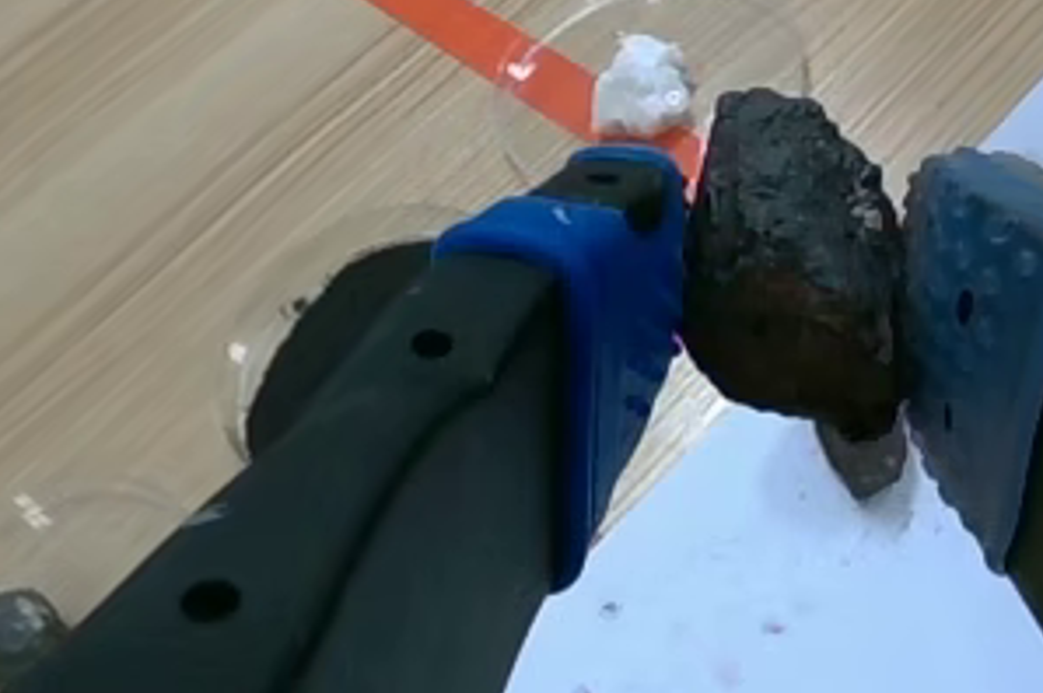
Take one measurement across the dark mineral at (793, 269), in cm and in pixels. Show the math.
Physical span ~ 2.0 cm
Opposite edges: (687, 269), (901, 269)
Span in pixels = 901 - 687 = 214 px
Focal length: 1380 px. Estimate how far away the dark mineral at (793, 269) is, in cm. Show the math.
Depth = focal length * physical span / span in pixels = 1380 * 2.0 / 214 = 12.9 cm
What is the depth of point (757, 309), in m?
0.131
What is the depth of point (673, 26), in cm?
42.1
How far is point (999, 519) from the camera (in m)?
0.123
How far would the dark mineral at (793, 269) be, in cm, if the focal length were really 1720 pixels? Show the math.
Depth = focal length * physical span / span in pixels = 1720 * 2.0 / 214 = 16.1 cm
